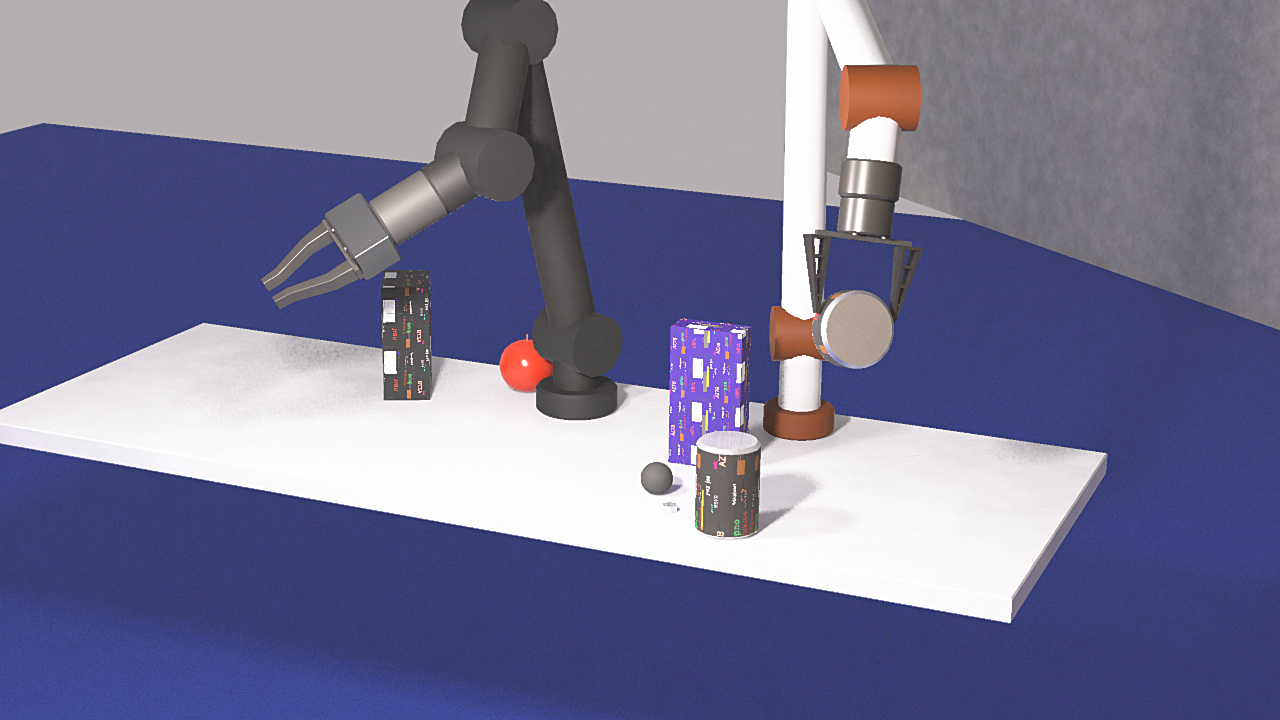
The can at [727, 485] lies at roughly 237cm from the camera.
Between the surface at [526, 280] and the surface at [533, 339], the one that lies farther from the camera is the surface at [526, 280].
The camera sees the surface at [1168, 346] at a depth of 568cm.
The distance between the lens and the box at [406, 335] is 284cm.
